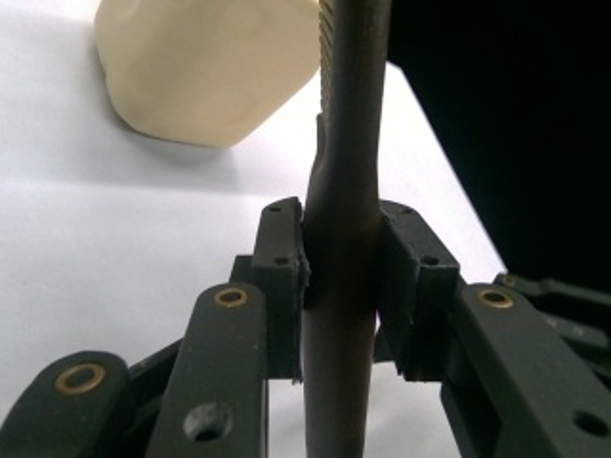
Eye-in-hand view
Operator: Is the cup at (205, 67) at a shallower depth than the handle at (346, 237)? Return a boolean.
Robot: false
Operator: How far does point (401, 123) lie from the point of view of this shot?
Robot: Roughly 20.3 in from the viewpoint.
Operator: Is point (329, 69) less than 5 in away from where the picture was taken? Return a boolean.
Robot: true
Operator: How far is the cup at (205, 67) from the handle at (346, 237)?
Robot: I get 4.9 in.
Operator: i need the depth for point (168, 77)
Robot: The camera is 7.1 in from point (168, 77).
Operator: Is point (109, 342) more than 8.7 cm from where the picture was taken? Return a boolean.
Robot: true
